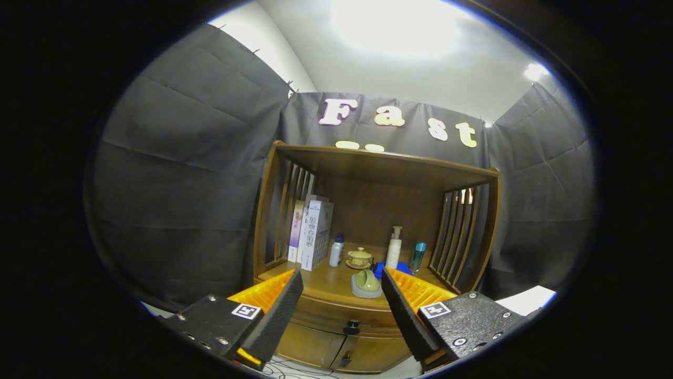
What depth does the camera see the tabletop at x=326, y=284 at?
That's 40.1 centimetres.
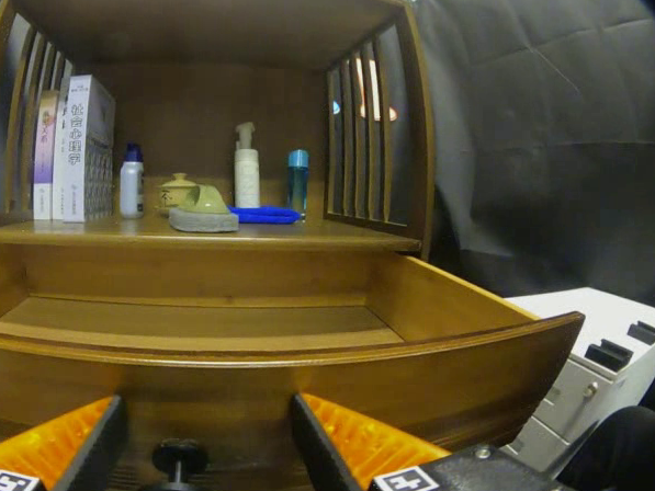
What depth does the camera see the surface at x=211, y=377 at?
That's 13.1 centimetres.
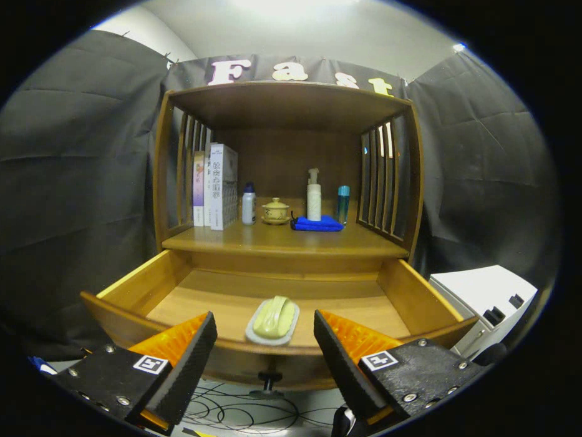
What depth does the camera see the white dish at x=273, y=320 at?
That's 26.4 centimetres.
